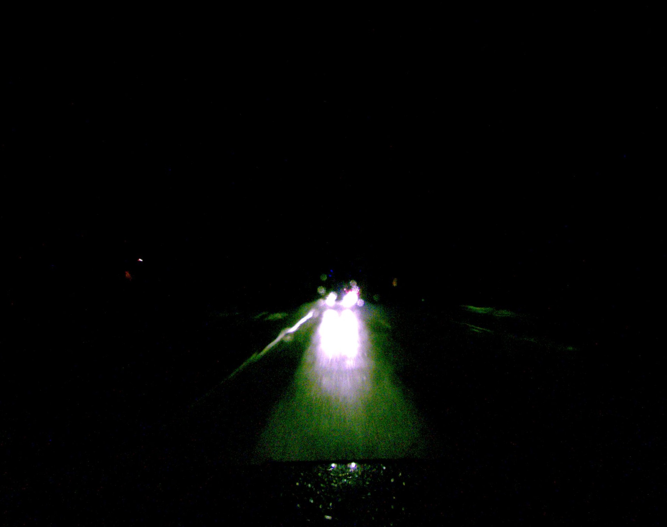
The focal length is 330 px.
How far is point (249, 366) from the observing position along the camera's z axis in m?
6.90

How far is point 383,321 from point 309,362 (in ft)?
29.3

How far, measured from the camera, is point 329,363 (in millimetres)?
7289

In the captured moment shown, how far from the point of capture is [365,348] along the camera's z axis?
30.0 feet

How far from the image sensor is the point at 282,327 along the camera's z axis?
1365 cm

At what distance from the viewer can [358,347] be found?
9272 mm

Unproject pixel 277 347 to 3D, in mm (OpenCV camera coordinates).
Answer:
(-1630, 2442, 9607)

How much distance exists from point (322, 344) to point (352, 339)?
137 centimetres

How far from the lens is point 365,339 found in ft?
35.1

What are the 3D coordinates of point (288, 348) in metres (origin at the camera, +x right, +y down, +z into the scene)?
(-1.29, 2.43, 9.48)

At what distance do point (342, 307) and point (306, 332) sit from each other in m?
14.8

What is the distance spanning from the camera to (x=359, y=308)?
26.1 m

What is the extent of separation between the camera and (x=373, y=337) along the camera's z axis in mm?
10965

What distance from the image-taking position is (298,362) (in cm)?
758

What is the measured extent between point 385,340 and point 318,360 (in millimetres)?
3261

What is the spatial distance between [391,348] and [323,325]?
7.06 metres

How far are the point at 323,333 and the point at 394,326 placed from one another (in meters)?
3.08

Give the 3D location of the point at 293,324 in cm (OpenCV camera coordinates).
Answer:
(-178, 269, 1466)
